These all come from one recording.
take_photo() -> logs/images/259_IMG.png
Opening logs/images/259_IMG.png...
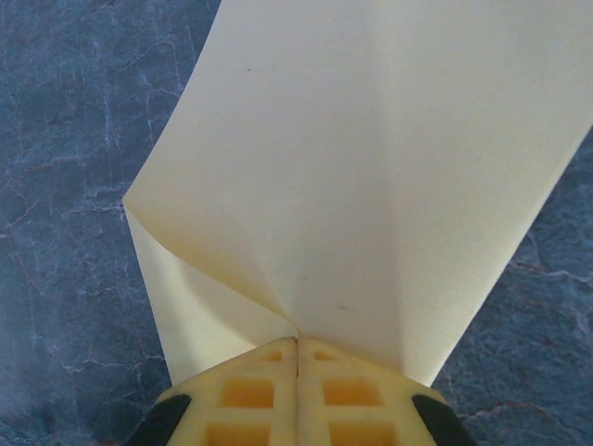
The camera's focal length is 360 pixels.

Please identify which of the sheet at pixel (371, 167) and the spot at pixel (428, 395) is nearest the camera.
The spot at pixel (428, 395).
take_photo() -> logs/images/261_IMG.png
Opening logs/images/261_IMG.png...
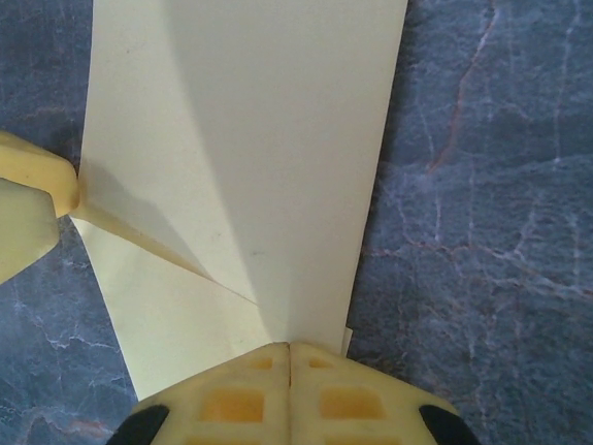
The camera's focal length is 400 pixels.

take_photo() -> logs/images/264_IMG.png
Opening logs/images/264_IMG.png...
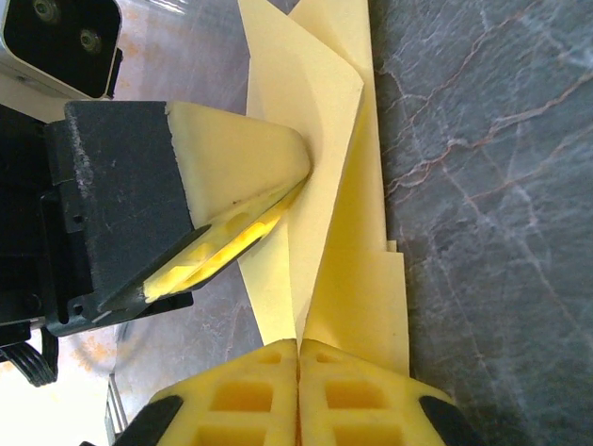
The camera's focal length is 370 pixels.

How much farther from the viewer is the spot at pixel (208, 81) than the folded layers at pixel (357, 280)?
About 16 centimetres.
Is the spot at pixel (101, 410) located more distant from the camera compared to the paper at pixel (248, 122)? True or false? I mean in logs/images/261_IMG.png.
True.
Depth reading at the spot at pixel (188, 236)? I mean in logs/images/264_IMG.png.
About 9 centimetres.
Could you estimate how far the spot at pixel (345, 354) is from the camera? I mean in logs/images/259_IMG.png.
About 8 centimetres.
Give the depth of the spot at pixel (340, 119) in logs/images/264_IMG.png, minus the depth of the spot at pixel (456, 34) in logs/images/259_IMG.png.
3 centimetres.
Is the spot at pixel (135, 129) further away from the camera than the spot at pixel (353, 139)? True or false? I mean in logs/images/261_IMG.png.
True.
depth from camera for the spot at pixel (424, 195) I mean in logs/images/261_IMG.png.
About 8 centimetres.
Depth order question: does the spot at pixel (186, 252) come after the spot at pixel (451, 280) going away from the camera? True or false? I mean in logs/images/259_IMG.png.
True.
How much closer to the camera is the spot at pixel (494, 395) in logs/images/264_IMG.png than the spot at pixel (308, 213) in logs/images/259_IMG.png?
3 centimetres.
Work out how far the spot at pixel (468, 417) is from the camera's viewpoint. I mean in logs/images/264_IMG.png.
About 7 centimetres.
